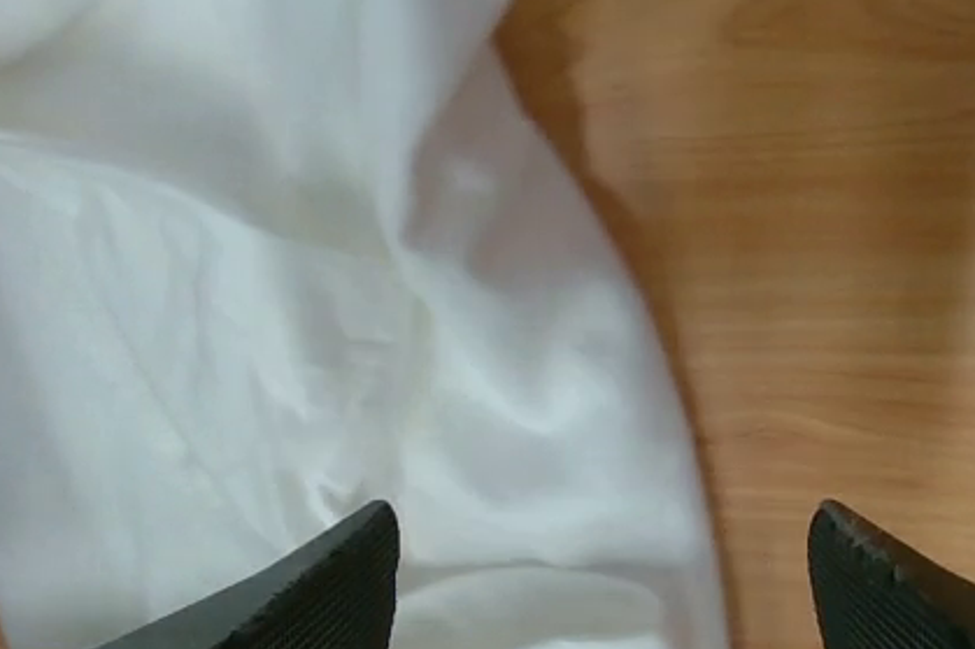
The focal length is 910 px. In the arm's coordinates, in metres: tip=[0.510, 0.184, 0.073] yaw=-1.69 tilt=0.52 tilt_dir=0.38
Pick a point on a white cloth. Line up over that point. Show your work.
White cloth: at (240, 266)
Going straight down, the gripper lands at: (664, 408)
Error right in the picture ≈ -0.100 m
Error up in the picture ≈ 0.022 m
Picture right, in the arm's axes = (cos(yaw), sin(yaw)) = (cos(-1.69), sin(-1.69)) = (-0.119, -0.993)
Picture up, in the arm's axes = (-sin(yaw), cos(yaw)) = (0.993, -0.119)
Move = error right × picture right + error up × picture up = -0.100 × (-0.119, -0.993) + 0.022 × (0.993, -0.119) = (0.034, 0.097) m
New position = tip + move = (0.510, 0.184) + (0.034, 0.097) = (0.544, 0.281) m
Distance to move = √(0.034² + 0.097²) = 0.103 m
Lined up to begin with (within 0.02 m)? 0.103 ≥ 0.02, so no
